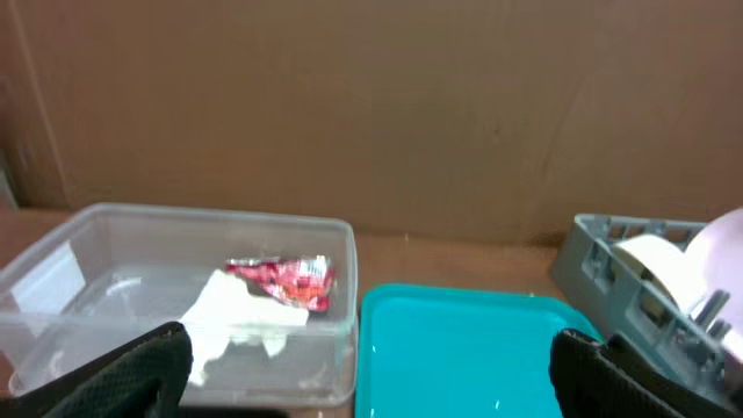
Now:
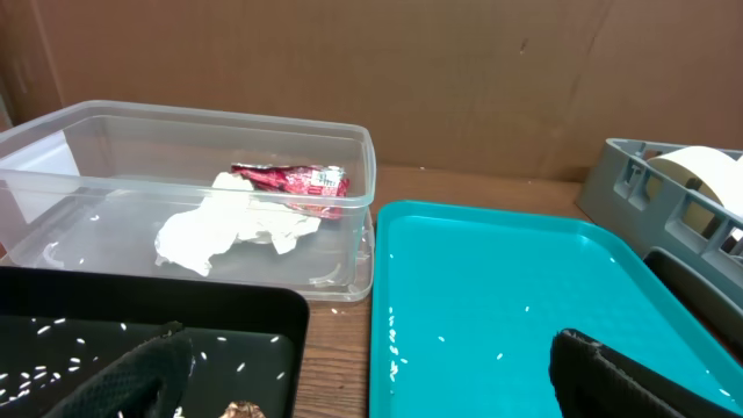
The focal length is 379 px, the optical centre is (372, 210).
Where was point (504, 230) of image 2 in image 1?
[480, 311]
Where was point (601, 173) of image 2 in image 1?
[571, 249]
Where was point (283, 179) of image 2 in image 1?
[274, 271]
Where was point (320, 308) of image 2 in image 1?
[308, 411]
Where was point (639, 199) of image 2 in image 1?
[603, 281]
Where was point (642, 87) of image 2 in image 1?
[608, 164]
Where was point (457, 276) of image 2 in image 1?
[434, 369]
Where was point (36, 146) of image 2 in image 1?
[45, 262]
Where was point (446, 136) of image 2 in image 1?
[428, 208]
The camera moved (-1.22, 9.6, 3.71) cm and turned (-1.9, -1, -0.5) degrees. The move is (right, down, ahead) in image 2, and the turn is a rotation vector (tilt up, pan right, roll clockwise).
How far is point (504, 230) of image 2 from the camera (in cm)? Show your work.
Match in image 1: (480, 311)
Lens distortion: small
Corrected for the turn = (480, 311) rotated by (1.9, 1, 0.5) degrees = (485, 299)
Shift in y = 299 - 230 = 69 px
Pixels from centre = 299 - 210 = 89 px
Depth = (focal length · move down - pixels from centre · move ahead) / shift = (379 · 9.6 - 89 · 3.71) / 69 = (3638.4 - 330.19) / 69 = 3308.21 / 69 = 47.9 cm
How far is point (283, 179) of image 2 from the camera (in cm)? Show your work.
Match in image 1: (274, 271)
Lens distortion: small
Corrected for the turn = (274, 271) rotated by (1.9, 1, 0.5) degrees = (281, 257)
Shift in y = 257 - 179 = 78 px
Pixels from centre = 257 - 210 = 47 px
Depth = (focal length · move down - pixels from centre · move ahead) / shift = (379 · 9.6 - 47 · 3.71) / 78 = (3638.4 - 174.37) / 78 = 3464.03 / 78 = 44.4 cm
